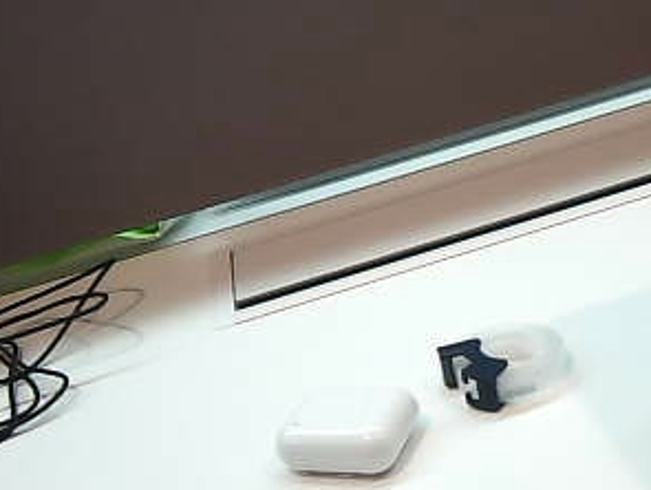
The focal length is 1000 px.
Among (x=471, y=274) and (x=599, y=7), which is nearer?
(x=471, y=274)

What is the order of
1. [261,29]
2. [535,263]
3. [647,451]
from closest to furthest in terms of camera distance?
[647,451]
[535,263]
[261,29]

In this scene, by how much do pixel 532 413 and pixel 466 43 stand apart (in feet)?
1.117

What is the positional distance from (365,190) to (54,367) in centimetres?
24.0

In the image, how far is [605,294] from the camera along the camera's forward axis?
47.8cm

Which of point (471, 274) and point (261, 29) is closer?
point (471, 274)

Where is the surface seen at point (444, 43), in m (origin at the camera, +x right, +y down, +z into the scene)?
(0.081, -0.137, 0.677)

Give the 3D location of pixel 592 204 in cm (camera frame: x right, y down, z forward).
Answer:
(15.7, -2.4, 57.6)

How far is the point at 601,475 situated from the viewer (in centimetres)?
36.2

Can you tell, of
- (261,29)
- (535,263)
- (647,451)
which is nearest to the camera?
(647,451)

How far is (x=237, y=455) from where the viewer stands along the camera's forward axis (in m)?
0.448

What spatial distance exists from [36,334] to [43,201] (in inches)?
4.08

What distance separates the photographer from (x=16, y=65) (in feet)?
2.170

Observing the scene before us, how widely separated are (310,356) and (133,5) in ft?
0.905

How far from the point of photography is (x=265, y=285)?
60.7 centimetres

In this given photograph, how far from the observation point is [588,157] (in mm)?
642

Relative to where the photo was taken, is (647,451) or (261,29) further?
(261,29)

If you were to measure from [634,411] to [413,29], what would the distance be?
358mm

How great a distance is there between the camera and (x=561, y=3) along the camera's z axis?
67.3cm

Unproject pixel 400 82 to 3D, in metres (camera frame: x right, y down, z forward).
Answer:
(0.051, -0.111, 0.686)

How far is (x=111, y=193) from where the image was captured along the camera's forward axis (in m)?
0.700

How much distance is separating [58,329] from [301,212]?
177mm

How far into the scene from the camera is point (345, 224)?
0.660 metres
